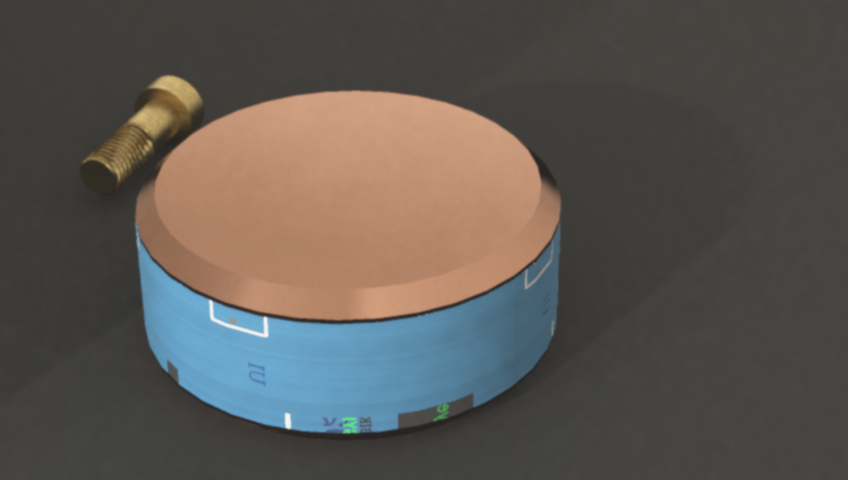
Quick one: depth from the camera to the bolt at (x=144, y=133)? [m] Its depth is about 0.462 m.
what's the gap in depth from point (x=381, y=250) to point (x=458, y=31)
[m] Point (x=458, y=31) is farther by 0.156 m.
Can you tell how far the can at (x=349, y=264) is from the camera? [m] Its depth is about 0.371 m.
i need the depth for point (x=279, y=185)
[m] The camera is 0.395 m from point (x=279, y=185).
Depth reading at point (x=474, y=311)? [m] It's 0.371 m away.
